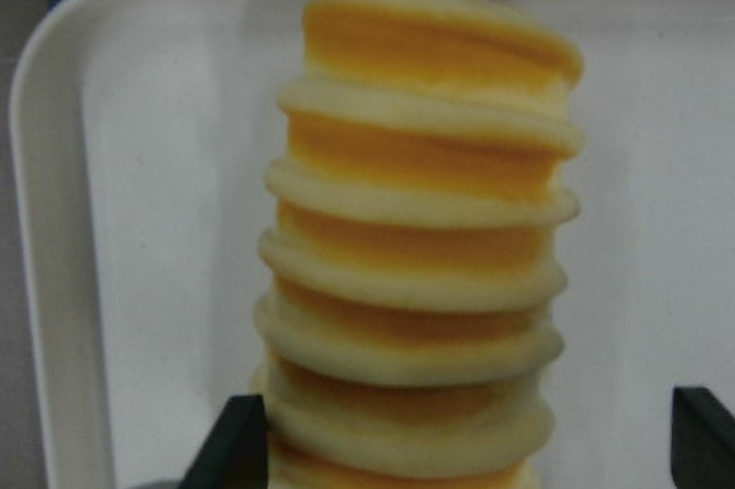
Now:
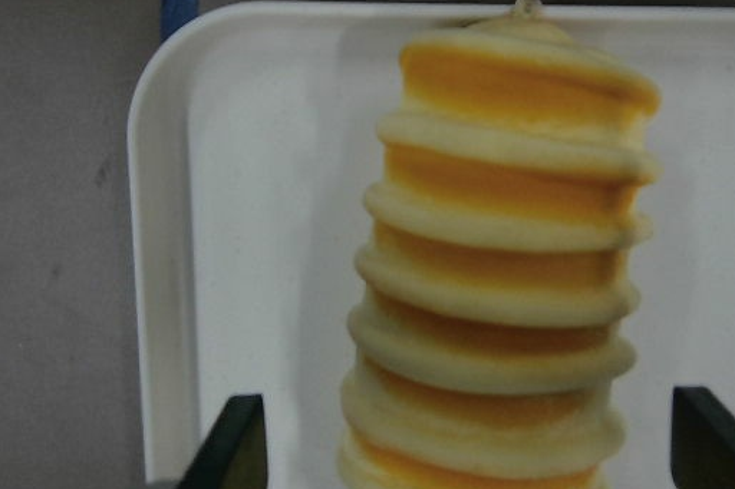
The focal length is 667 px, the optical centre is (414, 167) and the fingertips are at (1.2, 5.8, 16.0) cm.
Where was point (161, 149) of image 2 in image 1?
[51, 135]
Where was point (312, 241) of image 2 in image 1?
[219, 230]
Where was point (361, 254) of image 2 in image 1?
[264, 239]
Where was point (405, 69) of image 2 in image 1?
[306, 31]
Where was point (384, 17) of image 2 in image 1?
out of view
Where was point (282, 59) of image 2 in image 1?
[181, 33]
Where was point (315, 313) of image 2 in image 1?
[225, 308]
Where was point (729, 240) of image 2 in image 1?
[665, 218]
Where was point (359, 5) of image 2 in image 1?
out of view
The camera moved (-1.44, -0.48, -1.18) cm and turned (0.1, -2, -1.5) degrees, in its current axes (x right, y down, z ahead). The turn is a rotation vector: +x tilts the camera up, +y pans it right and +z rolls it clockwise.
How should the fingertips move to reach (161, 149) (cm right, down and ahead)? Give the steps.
Match in image 1: (51, 135)
Lens distortion: small
Corrected for the turn = (51, 135) rotated by (-0.1, 2, 1.5) degrees = (82, 128)
Shift in x = 82 - 161 = -79 px
Pixels from centre = 82 - 414 = -332 px
Depth = (focal length * move right - pixels from centre * move ahead) / shift = (667 * (-1.44) - (-332) * (-1.18)) / (-79) = (-960.48 - 391.76) / (-79) = -1352.24 / (-79) = 17.1 cm
Right of the camera = (x - centre x) * depth / focal length = (161 - 414) * 17.1 / 667 = -6.5 cm
Down from the camera = (y - centre y) * depth / focal length = (149 - 167) * 17.1 / 667 = -0.5 cm
From the fingertips = (right, down, depth) - fingertips = (-6.5, -0.5, 17.1) - (1.2, 5.8, 16.0) = (-7.7, -6.3, 1.1) cm
Between the fingers? no
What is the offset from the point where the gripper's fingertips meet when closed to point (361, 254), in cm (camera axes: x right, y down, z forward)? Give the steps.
Match in image 1: (264, 239)
Lens distortion: small
Corrected for the turn = (264, 239) rotated by (-0.1, 2, 1.5) degrees = (286, 236)
Shift in x = 286 - 361 = -75 px
Pixels from centre = 286 - 414 = -128 px
Depth = (focal length * move right - pixels from centre * move ahead) / shift = (667 * (-1.44) - (-128) * (-1.18)) / (-75) = (-960.48 - 151.04) / (-75) = -1111.52 / (-75) = 14.8 cm
Right of the camera = (x - centre x) * depth / focal length = (361 - 414) * 14.8 / 667 = -1.2 cm
Down from the camera = (y - centre y) * depth / focal length = (254 - 167) * 14.8 / 667 = 1.9 cm
From the fingertips = (right, down, depth) - fingertips = (-1.2, 1.9, 14.8) - (1.2, 5.8, 16.0) = (-2.4, -3.9, -1.2) cm
Between the fingers? no
